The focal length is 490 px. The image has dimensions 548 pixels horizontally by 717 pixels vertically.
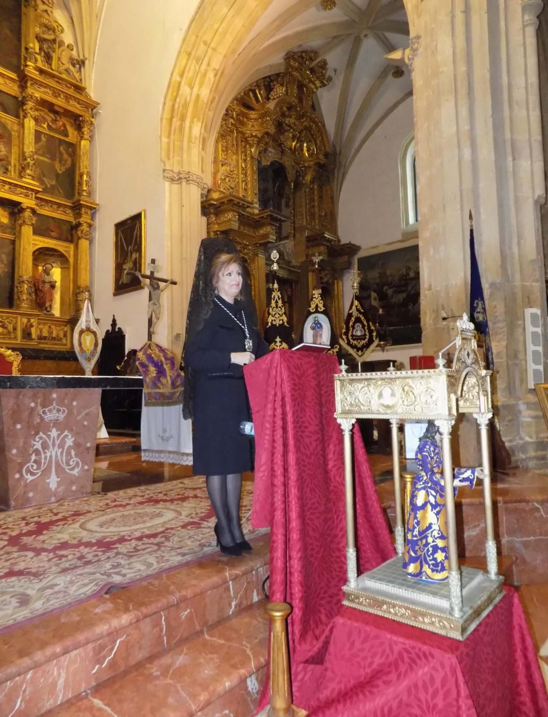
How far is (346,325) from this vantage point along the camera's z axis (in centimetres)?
809

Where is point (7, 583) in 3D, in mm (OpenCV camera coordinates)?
(-1241, 1051, 2293)

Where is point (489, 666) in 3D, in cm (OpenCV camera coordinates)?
(79, 112, 179)

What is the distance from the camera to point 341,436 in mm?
2373

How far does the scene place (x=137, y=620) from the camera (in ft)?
6.42

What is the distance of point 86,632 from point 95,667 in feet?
0.48

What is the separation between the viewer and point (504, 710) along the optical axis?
181 cm

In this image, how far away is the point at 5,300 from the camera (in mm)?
9367

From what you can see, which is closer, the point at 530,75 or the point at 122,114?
the point at 530,75

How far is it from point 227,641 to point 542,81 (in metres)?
7.64

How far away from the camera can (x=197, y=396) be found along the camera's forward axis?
2.56 m

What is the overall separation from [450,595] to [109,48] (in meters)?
12.4

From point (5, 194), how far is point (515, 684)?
33.8 ft

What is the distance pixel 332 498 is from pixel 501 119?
4930mm

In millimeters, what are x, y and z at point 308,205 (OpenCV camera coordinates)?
(1011, -4485, 14430)

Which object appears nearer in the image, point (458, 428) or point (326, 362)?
point (326, 362)

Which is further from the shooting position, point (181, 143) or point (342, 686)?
point (181, 143)

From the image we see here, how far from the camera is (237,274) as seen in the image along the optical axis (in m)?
2.58

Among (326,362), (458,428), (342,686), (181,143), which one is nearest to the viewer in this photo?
(342,686)

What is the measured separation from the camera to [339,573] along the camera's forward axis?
88.4 inches

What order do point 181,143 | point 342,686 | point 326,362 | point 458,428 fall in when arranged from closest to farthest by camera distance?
1. point 342,686
2. point 326,362
3. point 458,428
4. point 181,143

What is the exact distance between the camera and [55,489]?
4.11 meters

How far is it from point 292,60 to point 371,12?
225 cm
